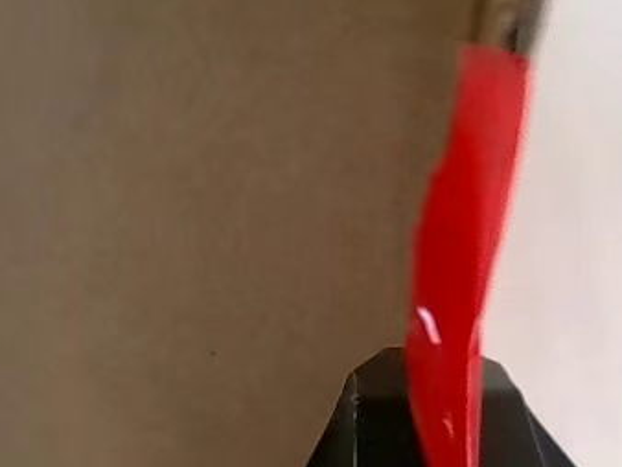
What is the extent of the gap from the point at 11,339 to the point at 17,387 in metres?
0.012

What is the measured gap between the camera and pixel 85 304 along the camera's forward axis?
172 mm

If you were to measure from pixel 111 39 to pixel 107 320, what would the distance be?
6.4cm

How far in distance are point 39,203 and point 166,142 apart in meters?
0.033

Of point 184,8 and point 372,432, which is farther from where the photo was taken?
point 184,8

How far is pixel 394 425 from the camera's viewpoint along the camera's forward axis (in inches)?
2.69

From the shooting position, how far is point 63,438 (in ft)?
0.567

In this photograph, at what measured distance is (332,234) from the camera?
16.4 cm

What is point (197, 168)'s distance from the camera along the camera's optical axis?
0.169 metres

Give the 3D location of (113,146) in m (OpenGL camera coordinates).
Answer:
(-0.044, 0.019, -0.170)

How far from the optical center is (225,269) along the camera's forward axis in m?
0.168

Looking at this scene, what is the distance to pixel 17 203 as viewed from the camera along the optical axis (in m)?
0.173

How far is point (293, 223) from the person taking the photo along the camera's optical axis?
0.166 meters

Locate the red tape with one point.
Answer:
(460, 260)

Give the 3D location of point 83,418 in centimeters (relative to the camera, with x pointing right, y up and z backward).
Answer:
(-5.3, -4.4, -17.2)

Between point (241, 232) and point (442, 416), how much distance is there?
108 millimetres
